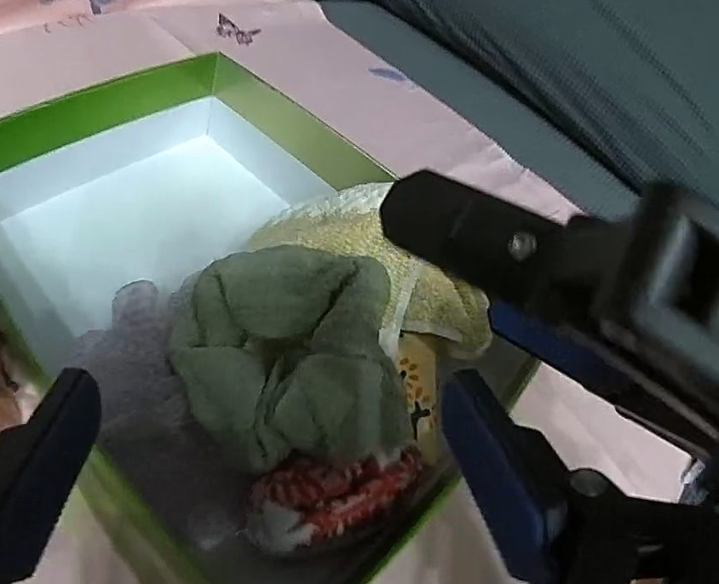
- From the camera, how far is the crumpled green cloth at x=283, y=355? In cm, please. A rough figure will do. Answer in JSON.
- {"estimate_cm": 19}
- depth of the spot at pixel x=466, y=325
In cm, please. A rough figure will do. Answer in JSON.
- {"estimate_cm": 25}
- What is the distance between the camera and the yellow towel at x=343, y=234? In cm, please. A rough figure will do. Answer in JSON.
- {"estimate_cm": 21}
